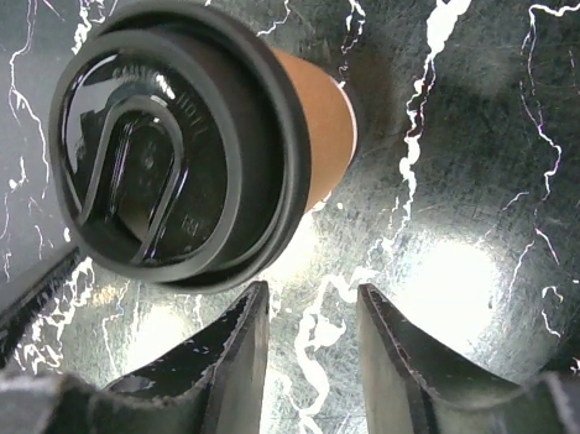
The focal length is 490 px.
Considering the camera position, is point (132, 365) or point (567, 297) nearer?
point (567, 297)

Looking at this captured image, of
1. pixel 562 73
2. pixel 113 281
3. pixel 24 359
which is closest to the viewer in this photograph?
pixel 562 73

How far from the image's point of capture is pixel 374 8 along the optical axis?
7.88 inches

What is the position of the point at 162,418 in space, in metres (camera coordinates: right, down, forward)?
(-0.013, 0.020, 0.048)

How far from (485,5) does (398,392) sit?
16.4 centimetres

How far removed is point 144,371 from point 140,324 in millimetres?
242

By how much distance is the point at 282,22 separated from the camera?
220mm

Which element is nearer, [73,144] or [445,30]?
[73,144]

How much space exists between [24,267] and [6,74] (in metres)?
0.131

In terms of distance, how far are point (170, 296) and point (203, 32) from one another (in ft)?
0.627

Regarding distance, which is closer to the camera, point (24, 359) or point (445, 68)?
point (445, 68)

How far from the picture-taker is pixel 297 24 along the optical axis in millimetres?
217

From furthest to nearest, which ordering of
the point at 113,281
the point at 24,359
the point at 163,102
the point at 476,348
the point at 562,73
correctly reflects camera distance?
the point at 24,359 → the point at 113,281 → the point at 476,348 → the point at 562,73 → the point at 163,102

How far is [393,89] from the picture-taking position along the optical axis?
8.06 inches

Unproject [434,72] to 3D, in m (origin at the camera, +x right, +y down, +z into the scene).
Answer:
(0.059, -0.059, 0.195)

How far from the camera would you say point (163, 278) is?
143mm

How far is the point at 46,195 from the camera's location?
1.050ft

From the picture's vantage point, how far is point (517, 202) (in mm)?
193

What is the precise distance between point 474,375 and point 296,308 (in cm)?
18.1

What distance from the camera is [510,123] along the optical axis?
187 millimetres

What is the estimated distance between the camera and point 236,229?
0.431 ft

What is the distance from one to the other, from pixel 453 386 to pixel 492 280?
5.87 inches

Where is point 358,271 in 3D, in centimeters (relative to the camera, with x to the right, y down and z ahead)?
(3.3, 2.6, 23.3)
